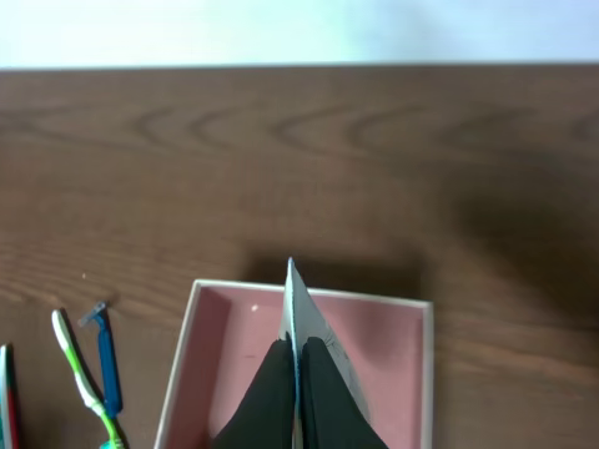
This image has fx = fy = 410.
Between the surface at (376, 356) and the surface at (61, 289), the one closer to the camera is the surface at (376, 356).
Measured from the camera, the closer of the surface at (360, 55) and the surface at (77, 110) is the surface at (360, 55).
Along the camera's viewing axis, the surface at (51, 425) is 41 cm out.
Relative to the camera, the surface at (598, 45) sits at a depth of 43 cm.
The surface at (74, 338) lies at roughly 44 cm from the camera.
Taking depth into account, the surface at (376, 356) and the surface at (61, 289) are 36 cm apart.
